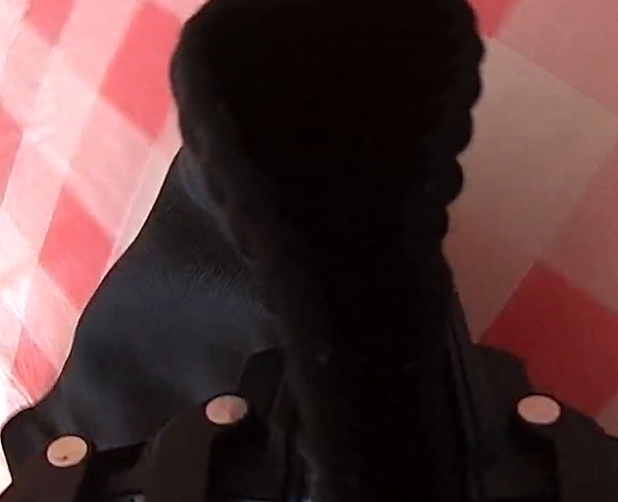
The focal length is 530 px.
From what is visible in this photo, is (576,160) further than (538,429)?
Yes

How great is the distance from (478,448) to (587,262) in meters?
0.094

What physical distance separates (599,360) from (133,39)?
22.1 cm

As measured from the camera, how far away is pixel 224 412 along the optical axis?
8.8 centimetres

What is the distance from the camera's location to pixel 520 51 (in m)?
0.147

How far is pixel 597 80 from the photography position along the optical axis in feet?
0.451

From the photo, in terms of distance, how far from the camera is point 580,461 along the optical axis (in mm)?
66

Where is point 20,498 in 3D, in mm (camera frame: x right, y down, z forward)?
(-44, 38, 66)

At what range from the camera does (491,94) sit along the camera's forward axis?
0.501ft

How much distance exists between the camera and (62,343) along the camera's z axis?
262 millimetres

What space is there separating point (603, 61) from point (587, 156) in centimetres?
3.0

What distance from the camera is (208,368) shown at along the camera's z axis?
18.4 centimetres

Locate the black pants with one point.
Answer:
(338, 146)

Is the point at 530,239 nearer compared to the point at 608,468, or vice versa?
the point at 608,468

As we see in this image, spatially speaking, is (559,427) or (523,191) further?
(523,191)

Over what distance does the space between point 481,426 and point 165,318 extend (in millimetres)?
139

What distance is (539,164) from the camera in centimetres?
14.9

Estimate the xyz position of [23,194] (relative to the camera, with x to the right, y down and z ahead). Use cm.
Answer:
(-15.7, -2.6, 26.4)
